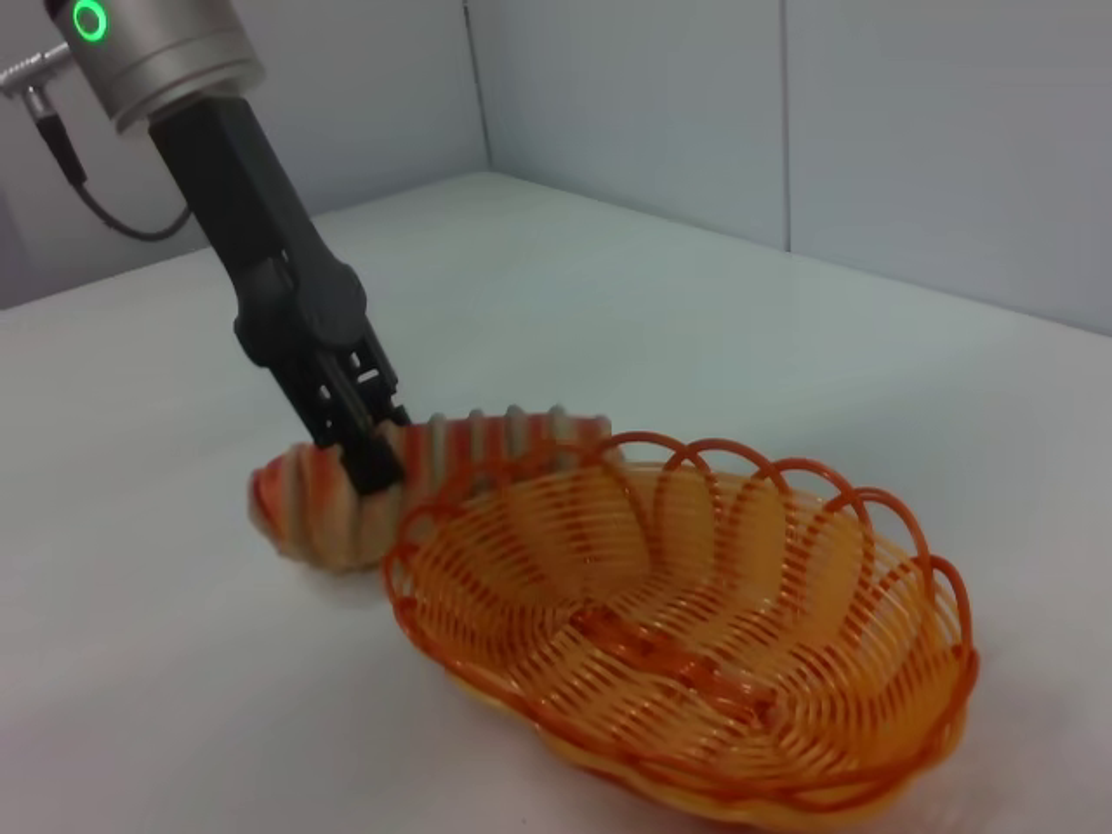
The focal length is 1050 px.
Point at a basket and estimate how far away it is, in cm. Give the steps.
Position in the image: (713, 635)
Edges: (389, 551), (970, 690)
Size in pixels = √((970 - 389)² + (690 - 551)²) = 597 px
Real size ≈ 18.2 cm
Depth = focal length · real size / size in pixels = 1050 · 18.2 / 597 = 32.0 cm
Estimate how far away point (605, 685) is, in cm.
32.2
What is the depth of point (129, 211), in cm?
84.6
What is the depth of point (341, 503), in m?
0.39
